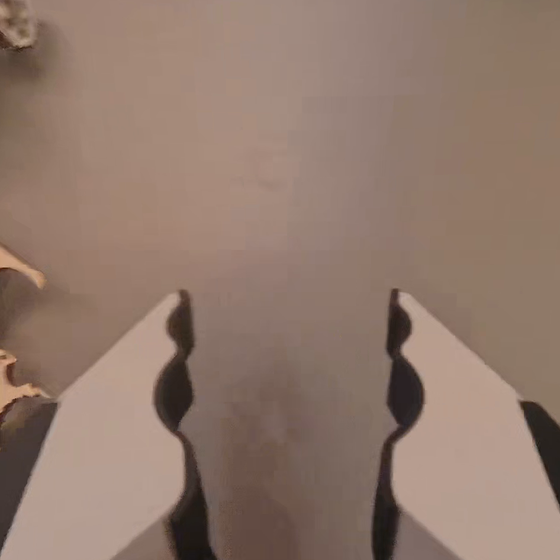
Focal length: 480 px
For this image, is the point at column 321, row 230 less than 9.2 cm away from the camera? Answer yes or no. no
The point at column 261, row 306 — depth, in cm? 18.9 cm
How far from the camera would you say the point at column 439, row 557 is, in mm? 61 mm
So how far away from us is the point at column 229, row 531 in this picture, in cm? 16.2 cm
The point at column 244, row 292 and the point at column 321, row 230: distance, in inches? 1.6 in
